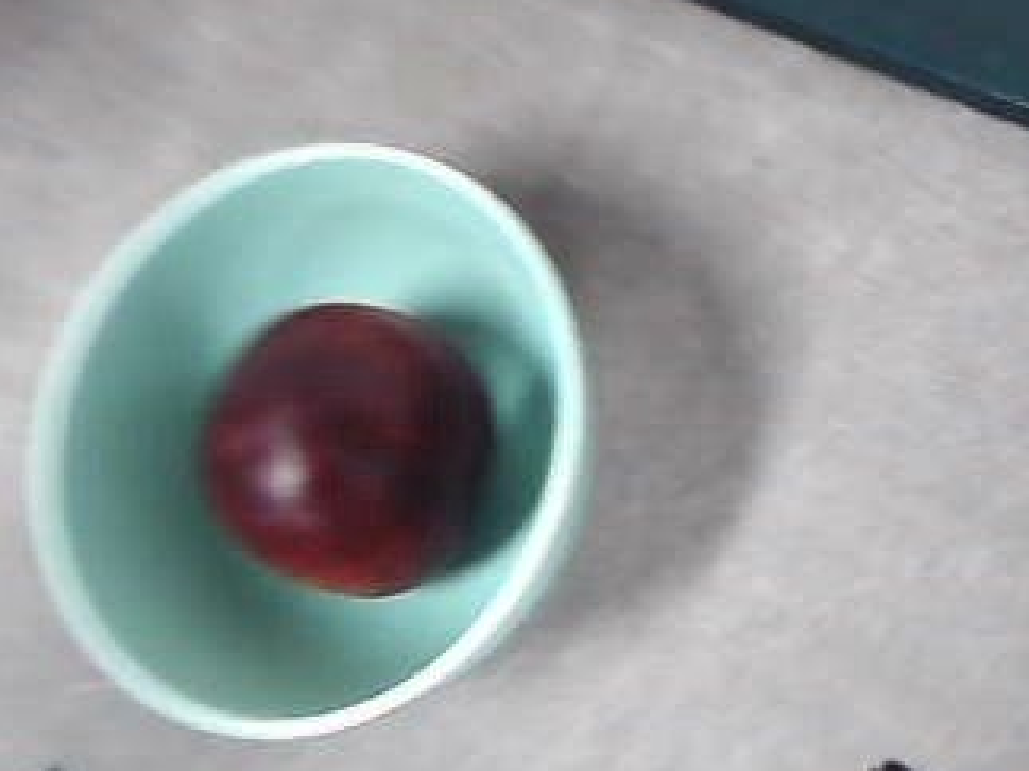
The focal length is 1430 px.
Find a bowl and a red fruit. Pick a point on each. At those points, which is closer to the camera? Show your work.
Bowl: pixel (230, 648), depth ≈ 30.7 cm
Red fruit: pixel (342, 450), depth ≈ 27.7 cm
Depths: 27.7 < 30.7
Answer: red fruit
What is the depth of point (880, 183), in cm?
30.7
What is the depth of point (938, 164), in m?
0.30
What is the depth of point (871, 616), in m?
0.29
